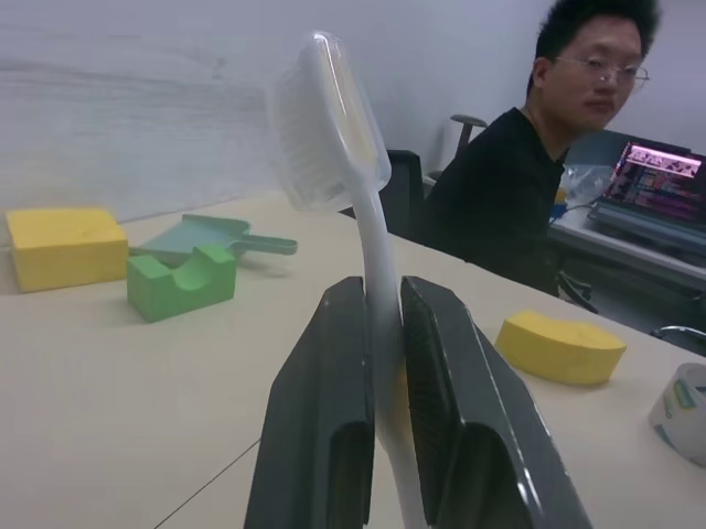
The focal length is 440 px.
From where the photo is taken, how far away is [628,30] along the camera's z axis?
2.627 ft

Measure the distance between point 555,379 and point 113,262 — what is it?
47.0cm

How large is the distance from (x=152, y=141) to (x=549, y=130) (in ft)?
2.457

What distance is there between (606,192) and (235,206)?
3.749ft

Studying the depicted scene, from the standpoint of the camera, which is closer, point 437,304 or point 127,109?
point 437,304

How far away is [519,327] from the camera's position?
0.437 metres

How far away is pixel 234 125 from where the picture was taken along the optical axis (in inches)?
28.90

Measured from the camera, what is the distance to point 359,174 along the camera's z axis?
10.9 centimetres

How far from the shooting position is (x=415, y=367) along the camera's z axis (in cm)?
7.4

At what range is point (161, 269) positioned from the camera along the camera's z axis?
405 mm

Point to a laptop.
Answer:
(660, 182)

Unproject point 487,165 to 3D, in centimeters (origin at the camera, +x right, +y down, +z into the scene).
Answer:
(27.5, -20.2, 87.8)

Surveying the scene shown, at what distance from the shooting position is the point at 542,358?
429mm

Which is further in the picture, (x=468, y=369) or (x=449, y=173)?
(x=449, y=173)

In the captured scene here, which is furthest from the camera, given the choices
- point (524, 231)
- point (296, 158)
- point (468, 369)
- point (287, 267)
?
point (524, 231)

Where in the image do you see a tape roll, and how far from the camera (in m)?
[686,409], 0.362 m

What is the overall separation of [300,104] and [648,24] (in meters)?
0.981

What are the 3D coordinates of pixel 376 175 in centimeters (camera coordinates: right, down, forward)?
(0.7, -2.3, 11.2)

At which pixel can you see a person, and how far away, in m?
[519, 189], 0.863 m

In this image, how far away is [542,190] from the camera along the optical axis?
87.2 centimetres
